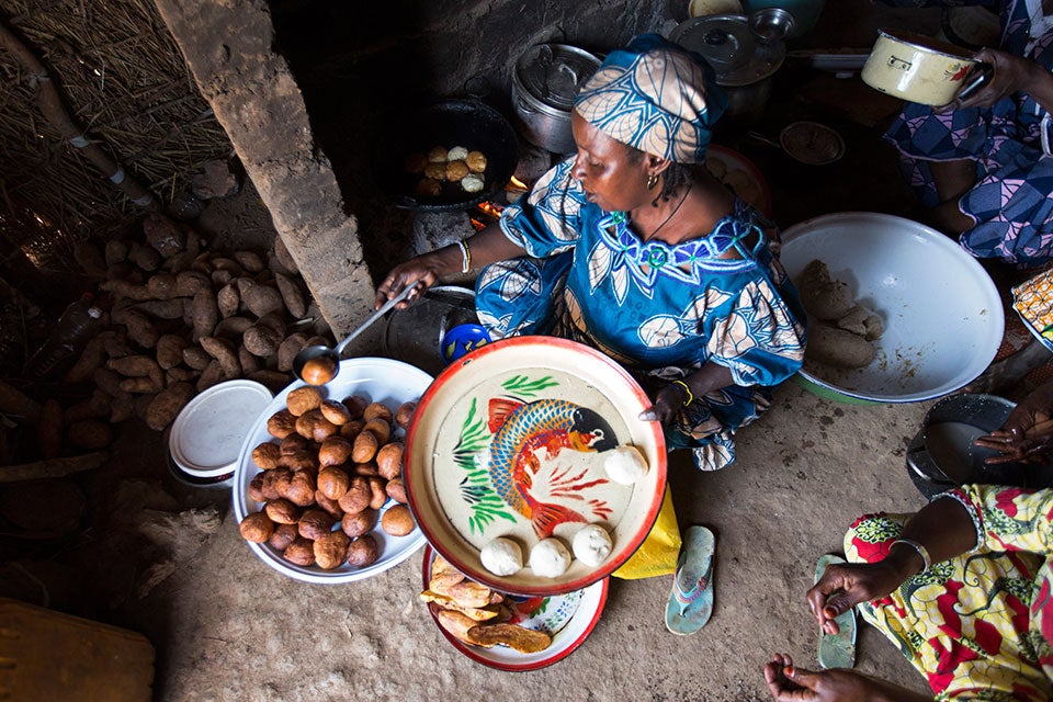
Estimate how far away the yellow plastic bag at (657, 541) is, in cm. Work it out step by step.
Edge pixels: (670, 490), (614, 577)
True span ~ 38.7 cm
Span in pixels = sqrt((670 - 614)**2 + (577 - 490)**2) = 103 px
Focal length ~ 620 px
Distance = focal length * true span / span in pixels = 620 * 38.7 / 103 = 233.0 cm
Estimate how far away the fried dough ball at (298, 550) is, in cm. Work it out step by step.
Edge pixels: (283, 555), (314, 555)
True span ~ 11.1 cm
Span in pixels = 314 - 283 = 31 px
Distance = focal length * true span / span in pixels = 620 * 11.1 / 31 = 222.0 cm
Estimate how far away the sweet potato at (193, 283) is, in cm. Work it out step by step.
Edge pixels: (175, 283), (210, 283)
True span ~ 16.0 cm
Span in pixels = 210 - 175 = 35 px
Distance = focal length * true span / span in pixels = 620 * 16.0 / 35 = 283.4 cm
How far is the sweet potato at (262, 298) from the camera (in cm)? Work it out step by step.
Edge pixels: (241, 299), (282, 299)
True span ~ 18.7 cm
Span in pixels = 282 - 241 = 41 px
Distance = focal length * true span / span in pixels = 620 * 18.7 / 41 = 282.8 cm
